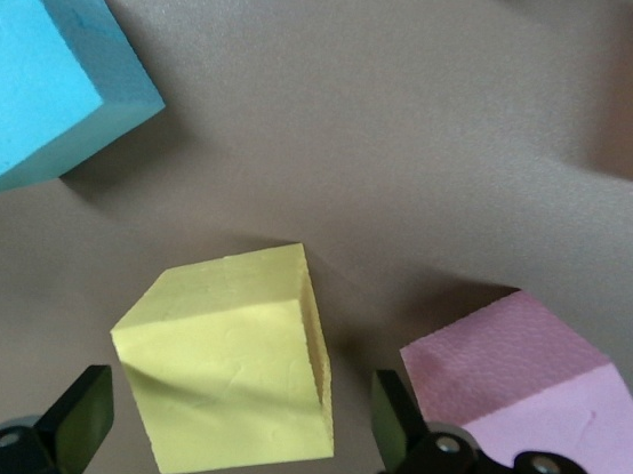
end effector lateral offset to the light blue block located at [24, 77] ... left by 6.2 centimetres
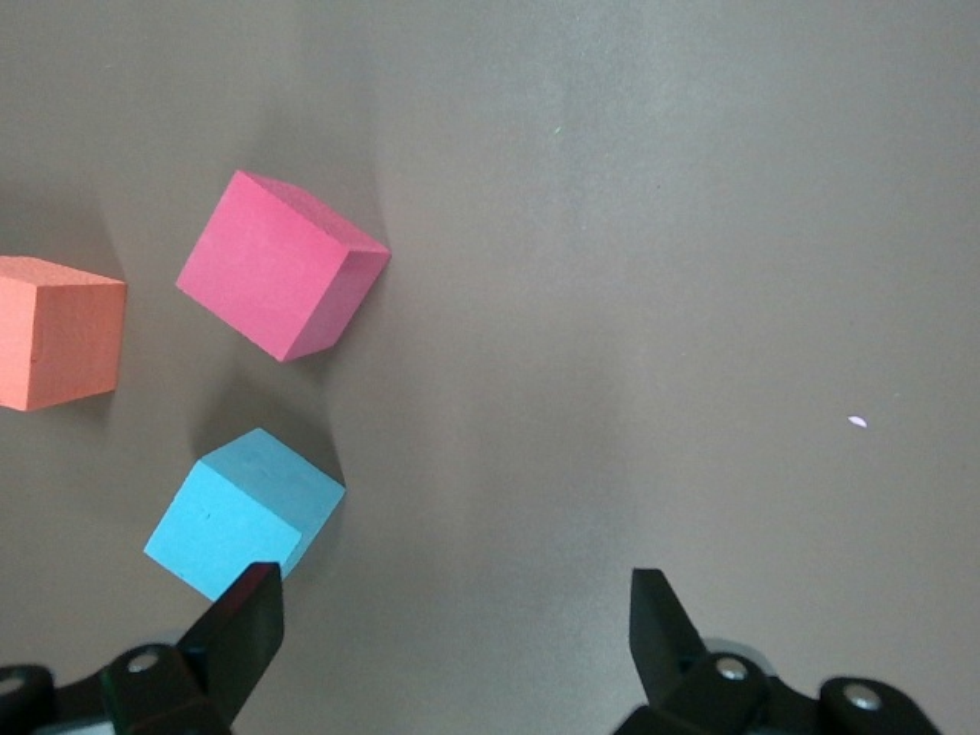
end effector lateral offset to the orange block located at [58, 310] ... left by 20.1 centimetres
